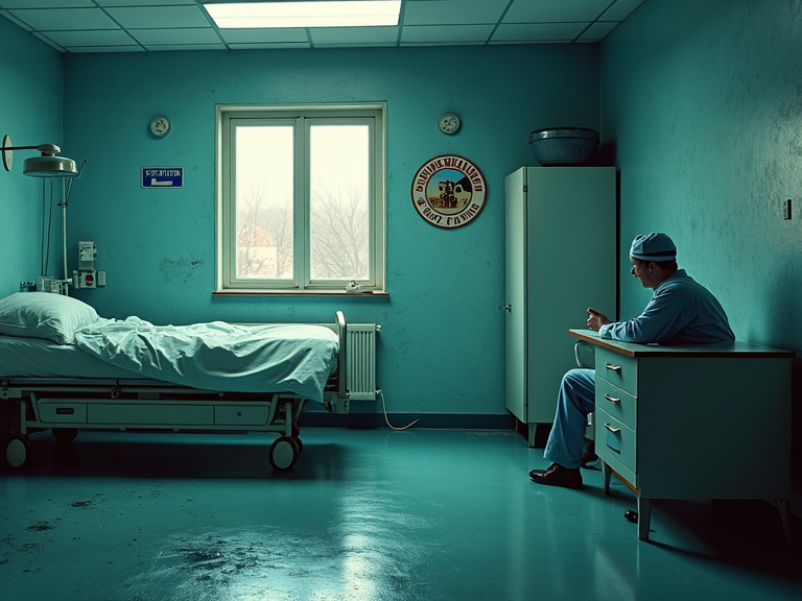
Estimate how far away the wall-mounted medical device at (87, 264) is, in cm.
597.3
